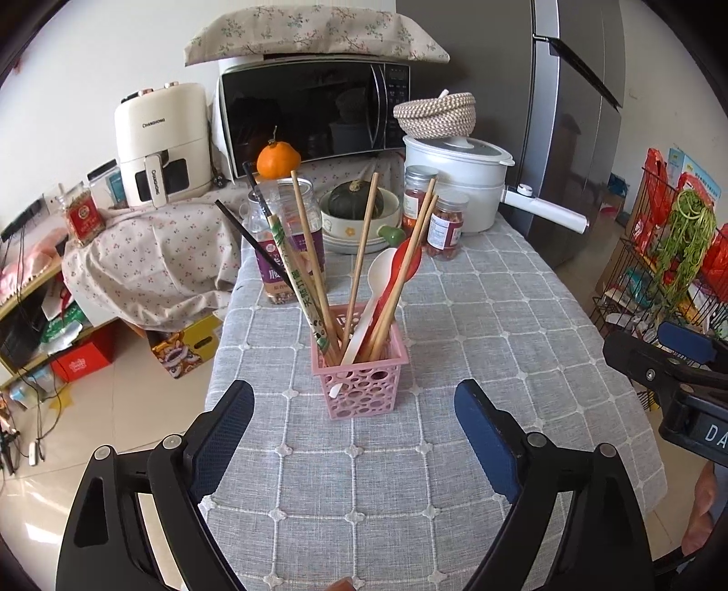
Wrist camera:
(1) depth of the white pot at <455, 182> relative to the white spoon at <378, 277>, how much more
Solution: 184 mm
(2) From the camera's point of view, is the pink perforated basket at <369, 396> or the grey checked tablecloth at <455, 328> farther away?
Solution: The grey checked tablecloth
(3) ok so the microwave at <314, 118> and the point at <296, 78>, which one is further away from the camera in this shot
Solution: The microwave at <314, 118>
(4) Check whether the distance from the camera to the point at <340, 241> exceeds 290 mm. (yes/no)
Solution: Yes
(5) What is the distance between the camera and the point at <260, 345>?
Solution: 359 mm
